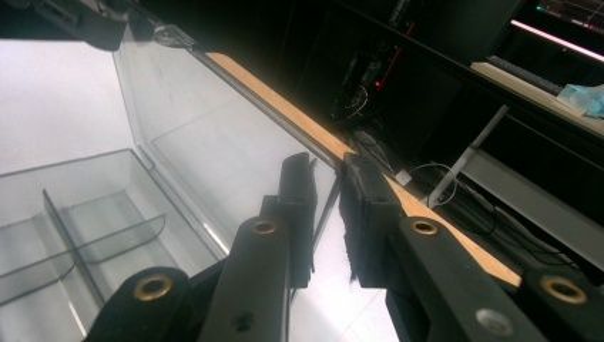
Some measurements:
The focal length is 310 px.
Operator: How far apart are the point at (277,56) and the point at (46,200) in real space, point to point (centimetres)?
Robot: 129.7
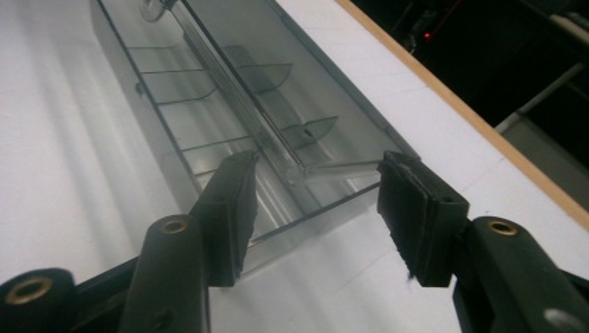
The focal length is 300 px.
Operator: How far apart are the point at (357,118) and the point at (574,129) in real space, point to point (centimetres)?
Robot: 154.7
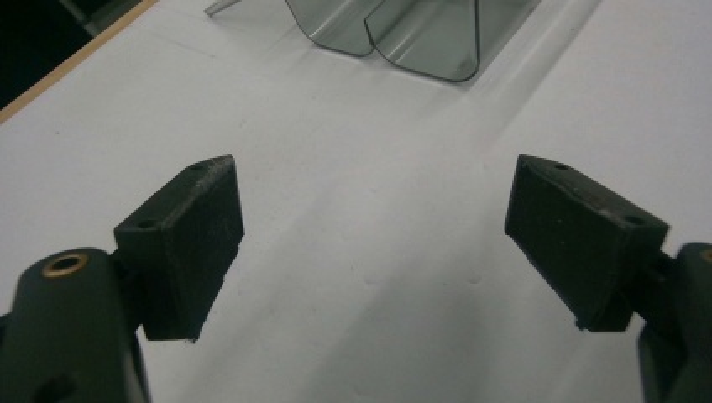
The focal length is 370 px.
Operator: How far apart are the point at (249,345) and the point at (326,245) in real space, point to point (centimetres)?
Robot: 4.7
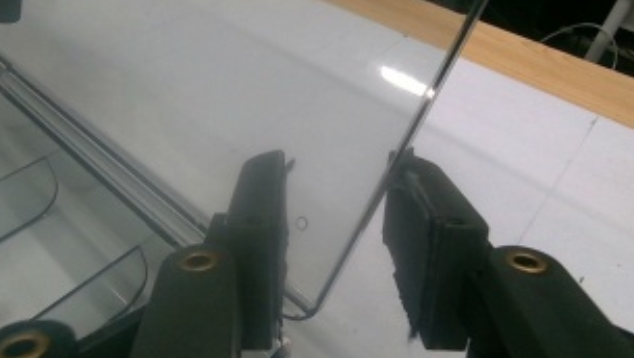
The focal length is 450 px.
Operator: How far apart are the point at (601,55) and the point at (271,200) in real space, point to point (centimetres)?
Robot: 158.7
